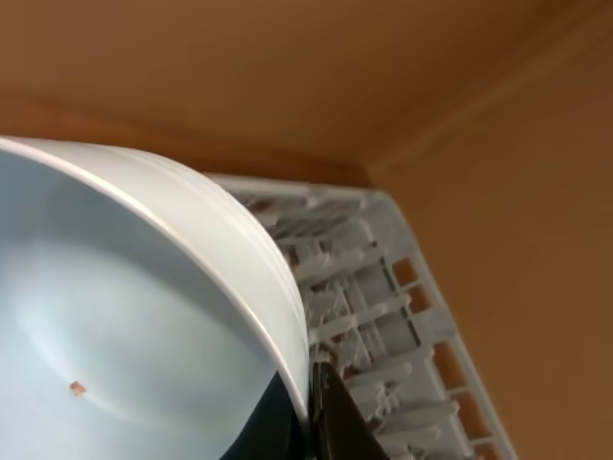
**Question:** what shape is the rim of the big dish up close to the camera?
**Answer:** The rim is a smooth, rounded curve.

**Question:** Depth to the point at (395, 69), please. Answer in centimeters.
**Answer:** The camera is 46.5 centimetres from the point at (395, 69).

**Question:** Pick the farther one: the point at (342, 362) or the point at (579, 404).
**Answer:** It would be the point at (579, 404).

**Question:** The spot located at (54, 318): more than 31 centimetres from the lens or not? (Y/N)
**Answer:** N.

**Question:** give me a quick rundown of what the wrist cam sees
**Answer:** A white dish with a pale bluish interior fills the left side, with its rim at the dark gripper tips. Behind it is a white slotted rack, set against plain orange-brown surfaces. The background is blurry.

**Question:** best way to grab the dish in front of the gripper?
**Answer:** Pinch it gently by the rim.

